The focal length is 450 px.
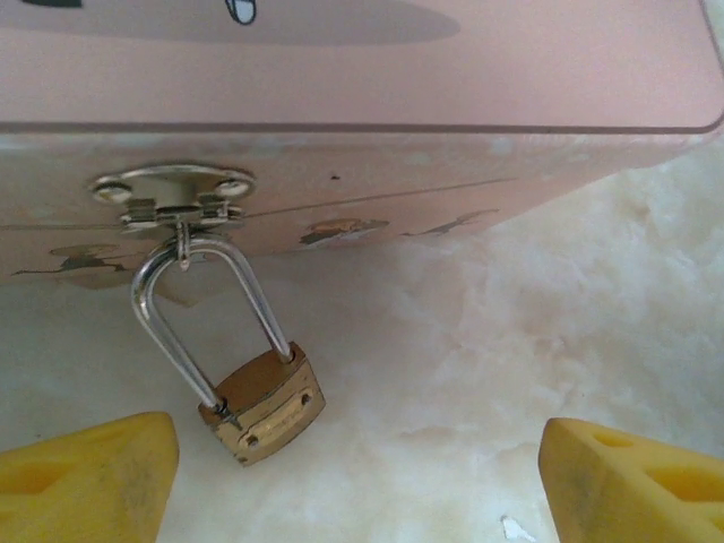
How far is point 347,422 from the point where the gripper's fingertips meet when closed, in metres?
0.052

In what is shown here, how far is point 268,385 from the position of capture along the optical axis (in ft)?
0.373

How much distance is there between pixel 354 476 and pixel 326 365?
3.6cm

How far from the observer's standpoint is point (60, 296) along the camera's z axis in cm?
12.2

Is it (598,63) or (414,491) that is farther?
(414,491)

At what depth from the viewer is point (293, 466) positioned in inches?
5.33

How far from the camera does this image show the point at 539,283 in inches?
7.11

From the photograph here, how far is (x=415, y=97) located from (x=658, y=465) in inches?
2.77

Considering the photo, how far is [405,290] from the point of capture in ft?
0.522

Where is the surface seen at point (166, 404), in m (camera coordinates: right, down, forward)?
(-0.054, 0.037, 0.126)

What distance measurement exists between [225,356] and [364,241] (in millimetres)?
57

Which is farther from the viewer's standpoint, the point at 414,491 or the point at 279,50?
the point at 414,491

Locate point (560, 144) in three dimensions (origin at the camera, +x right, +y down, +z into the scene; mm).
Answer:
(38, -24, 81)

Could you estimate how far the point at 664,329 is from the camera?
201 mm

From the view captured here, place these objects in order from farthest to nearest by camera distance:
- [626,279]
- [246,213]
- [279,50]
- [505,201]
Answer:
[626,279] → [505,201] → [246,213] → [279,50]

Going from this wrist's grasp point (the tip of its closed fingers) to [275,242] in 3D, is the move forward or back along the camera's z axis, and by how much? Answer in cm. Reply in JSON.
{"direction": "forward", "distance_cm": 2.6}

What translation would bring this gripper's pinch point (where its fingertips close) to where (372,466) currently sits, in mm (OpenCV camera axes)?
(5, 28, 50)

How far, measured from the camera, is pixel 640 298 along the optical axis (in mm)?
200

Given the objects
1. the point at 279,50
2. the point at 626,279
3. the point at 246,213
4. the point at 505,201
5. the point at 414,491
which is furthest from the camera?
the point at 626,279

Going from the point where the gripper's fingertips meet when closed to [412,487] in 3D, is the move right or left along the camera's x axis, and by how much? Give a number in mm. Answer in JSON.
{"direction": "right", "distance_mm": 18}

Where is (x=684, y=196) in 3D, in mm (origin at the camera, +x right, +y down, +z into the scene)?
(168, -40, 223)

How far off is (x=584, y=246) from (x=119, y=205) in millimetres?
185

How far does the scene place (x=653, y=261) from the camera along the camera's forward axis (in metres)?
0.207

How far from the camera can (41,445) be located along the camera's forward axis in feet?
0.247

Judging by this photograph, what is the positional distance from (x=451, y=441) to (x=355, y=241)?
0.255ft

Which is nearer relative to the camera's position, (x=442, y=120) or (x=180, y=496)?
(x=442, y=120)
